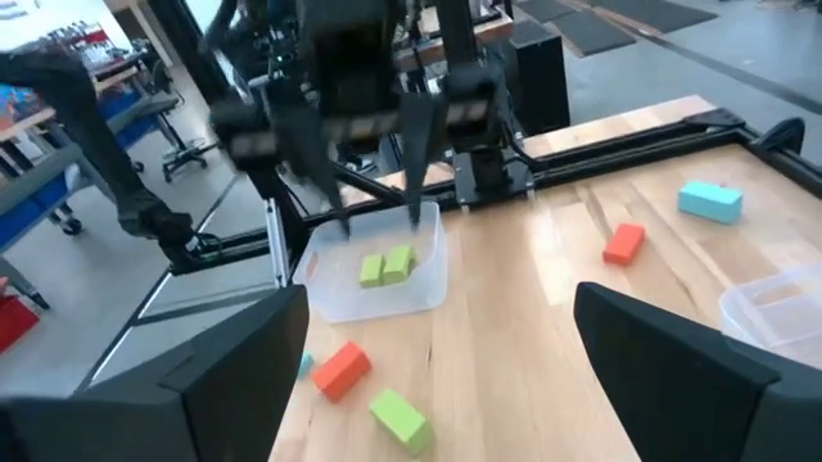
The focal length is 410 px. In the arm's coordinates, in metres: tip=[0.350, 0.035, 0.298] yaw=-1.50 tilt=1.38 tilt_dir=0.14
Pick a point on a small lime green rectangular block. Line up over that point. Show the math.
Small lime green rectangular block: pixel (394, 412)
Spot straight below the gripper: below the image
Error right in the image ≈ -0.115 m
Error up in the image ≈ 0.159 m
Image right, in the arm's axes = (cos(yaw), sin(yaw)) = (cos(-1.50), sin(-1.50)) = (0.071, -0.997)
Image up, in the arm's axes = (-sin(yaw), cos(yaw)) = (0.997, 0.071)
Move = error right · image right + error up · image up = -0.115 · (0.071, -0.997) + 0.159 · (0.997, 0.071) = (0.150, 0.126) m
New position = tip + move = (0.350, 0.035) + (0.150, 0.126) = (0.500, 0.161) m
Distance to move = √(0.150² + 0.126²) = 0.196 m
Lined up to begin with (within 0.02 m)? 0.196 ≥ 0.02, so no
